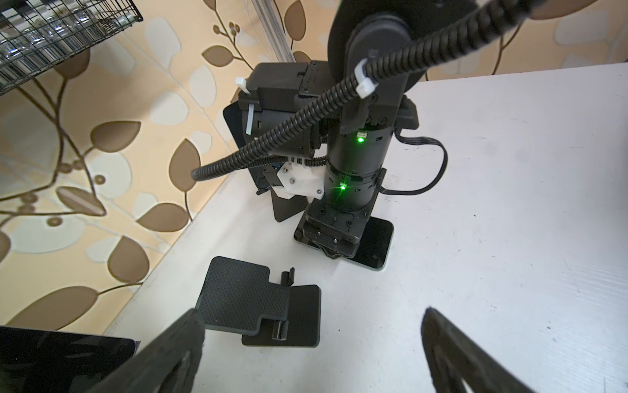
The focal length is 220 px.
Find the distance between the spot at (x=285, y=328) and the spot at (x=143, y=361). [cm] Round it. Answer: about 19 centimetres
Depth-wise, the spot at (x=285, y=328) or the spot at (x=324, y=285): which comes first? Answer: the spot at (x=285, y=328)
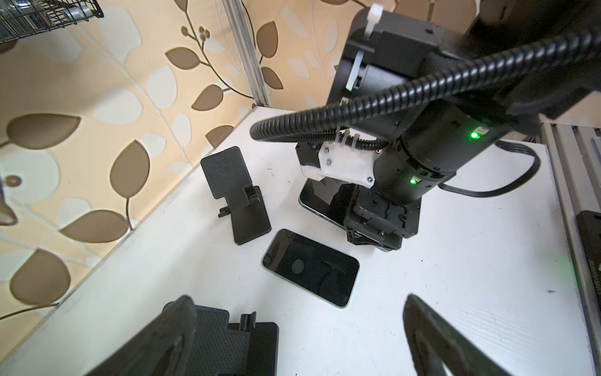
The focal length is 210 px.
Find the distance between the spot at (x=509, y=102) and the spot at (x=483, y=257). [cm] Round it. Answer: about 29 centimetres
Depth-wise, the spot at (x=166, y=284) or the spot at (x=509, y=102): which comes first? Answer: the spot at (x=509, y=102)
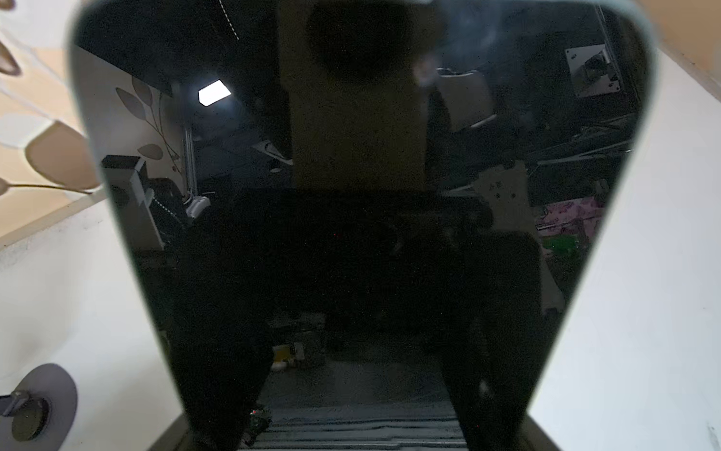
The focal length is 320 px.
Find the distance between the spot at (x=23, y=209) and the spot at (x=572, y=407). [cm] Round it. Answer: about 60 centimetres
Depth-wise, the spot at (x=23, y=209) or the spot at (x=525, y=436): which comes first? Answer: the spot at (x=525, y=436)
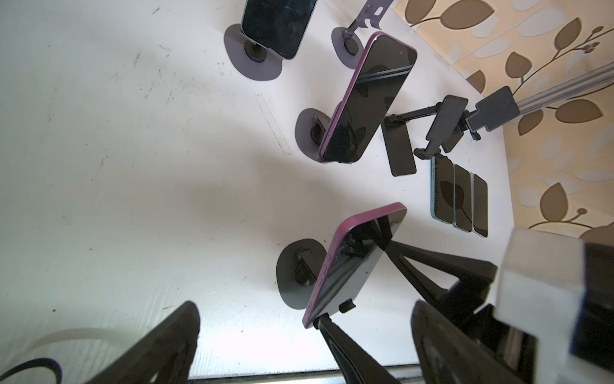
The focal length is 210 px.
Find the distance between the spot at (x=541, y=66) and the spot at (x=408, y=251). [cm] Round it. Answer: about 85 centimetres
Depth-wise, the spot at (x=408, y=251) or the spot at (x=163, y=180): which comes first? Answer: the spot at (x=408, y=251)
